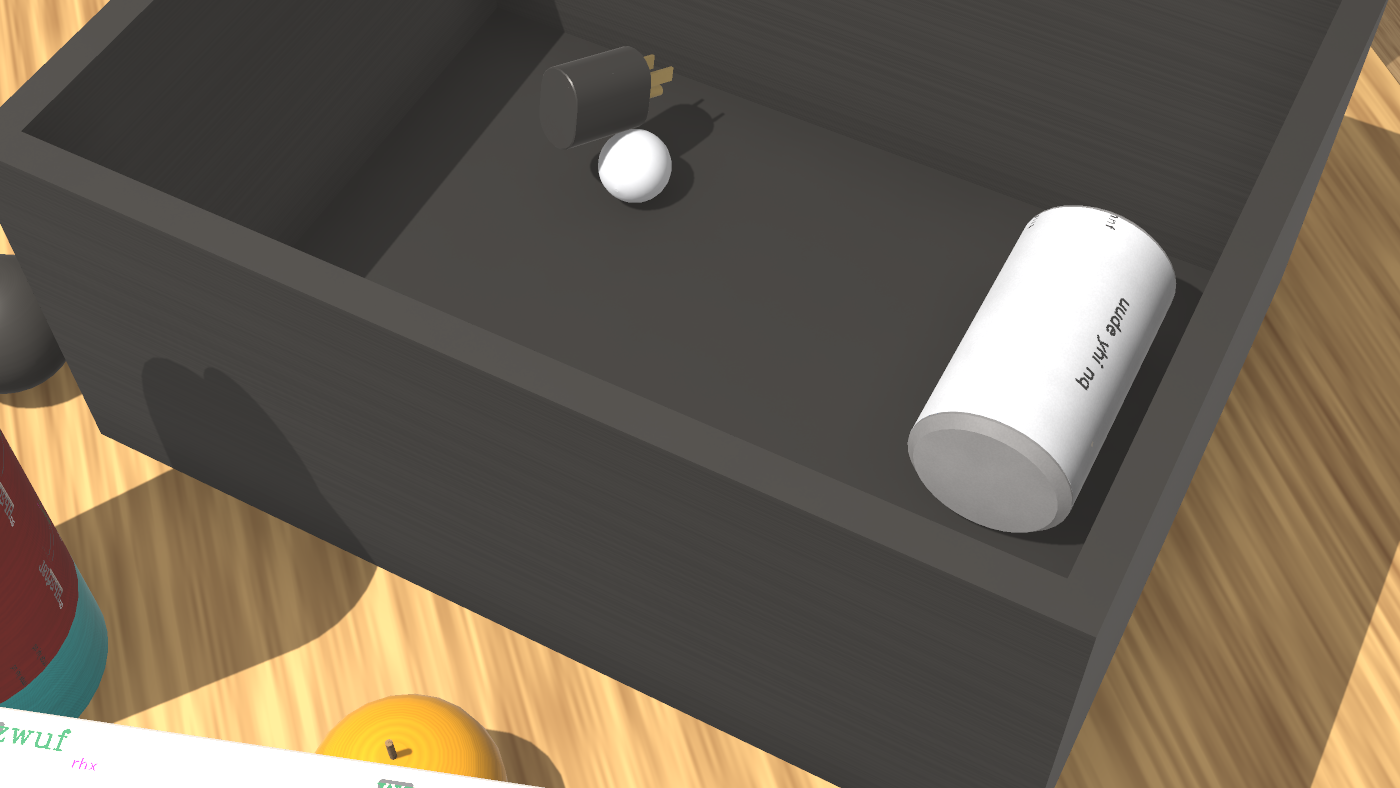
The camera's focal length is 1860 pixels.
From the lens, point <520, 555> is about 0.647 metres away.
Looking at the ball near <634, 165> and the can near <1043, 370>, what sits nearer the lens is the can.
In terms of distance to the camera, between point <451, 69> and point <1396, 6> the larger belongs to point <1396, 6>.
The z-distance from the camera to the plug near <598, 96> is 0.778 metres.
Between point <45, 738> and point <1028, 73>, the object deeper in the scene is point <1028, 73>.
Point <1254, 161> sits 0.738 metres from the camera.
